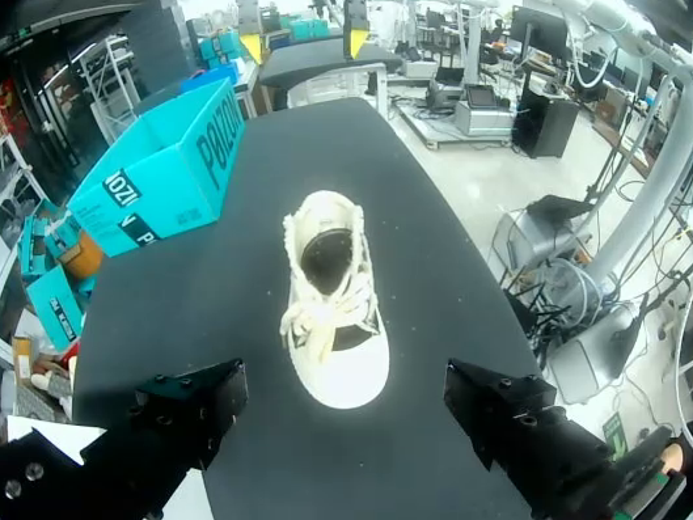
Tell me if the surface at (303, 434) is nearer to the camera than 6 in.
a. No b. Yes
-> a
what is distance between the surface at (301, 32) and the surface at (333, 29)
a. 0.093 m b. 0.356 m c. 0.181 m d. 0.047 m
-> b
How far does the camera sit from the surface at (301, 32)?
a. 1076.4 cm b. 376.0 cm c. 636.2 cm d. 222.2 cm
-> d
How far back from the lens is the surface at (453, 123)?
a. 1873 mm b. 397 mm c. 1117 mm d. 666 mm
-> a
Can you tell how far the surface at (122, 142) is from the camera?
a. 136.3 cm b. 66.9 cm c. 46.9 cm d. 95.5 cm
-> c
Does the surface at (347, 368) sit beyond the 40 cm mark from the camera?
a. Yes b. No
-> b
